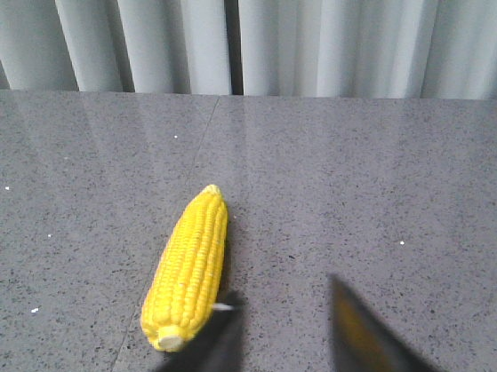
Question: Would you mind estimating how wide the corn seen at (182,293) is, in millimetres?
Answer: 47 millimetres

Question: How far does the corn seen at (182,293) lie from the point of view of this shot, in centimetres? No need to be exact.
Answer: 30 centimetres

